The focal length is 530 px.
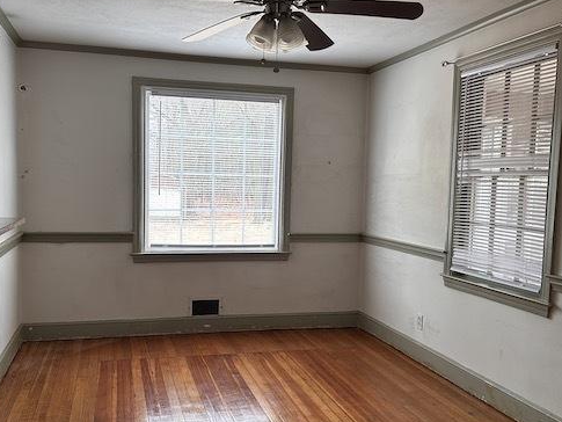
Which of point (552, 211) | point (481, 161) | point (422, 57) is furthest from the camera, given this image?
point (422, 57)

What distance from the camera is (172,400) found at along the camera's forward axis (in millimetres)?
3174

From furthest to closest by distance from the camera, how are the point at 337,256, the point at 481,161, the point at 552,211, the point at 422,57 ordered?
the point at 337,256
the point at 422,57
the point at 481,161
the point at 552,211

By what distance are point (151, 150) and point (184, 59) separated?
32.1 inches

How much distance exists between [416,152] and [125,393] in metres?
2.77

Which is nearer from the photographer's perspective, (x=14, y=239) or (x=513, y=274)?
(x=513, y=274)

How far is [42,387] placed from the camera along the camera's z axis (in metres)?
3.26

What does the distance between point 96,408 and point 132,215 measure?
1823 mm

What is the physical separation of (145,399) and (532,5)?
10.5 feet

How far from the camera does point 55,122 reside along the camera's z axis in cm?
420

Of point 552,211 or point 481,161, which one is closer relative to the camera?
point 552,211

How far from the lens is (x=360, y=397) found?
3.37 metres

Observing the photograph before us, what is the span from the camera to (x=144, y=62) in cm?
440

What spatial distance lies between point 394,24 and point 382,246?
6.14 ft

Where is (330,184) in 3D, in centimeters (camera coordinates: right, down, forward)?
(46, -24, 497)

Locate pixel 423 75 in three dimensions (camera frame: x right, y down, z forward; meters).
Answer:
(1.08, -1.02, 4.15)

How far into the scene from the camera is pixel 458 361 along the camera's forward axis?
3659 millimetres

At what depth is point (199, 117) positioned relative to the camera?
457 centimetres

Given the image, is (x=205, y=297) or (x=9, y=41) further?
(x=205, y=297)

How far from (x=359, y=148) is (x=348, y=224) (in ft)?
2.34

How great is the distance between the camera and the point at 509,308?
324cm

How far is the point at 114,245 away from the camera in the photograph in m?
4.39

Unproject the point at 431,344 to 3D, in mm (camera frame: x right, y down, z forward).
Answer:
(1107, 990, 3948)
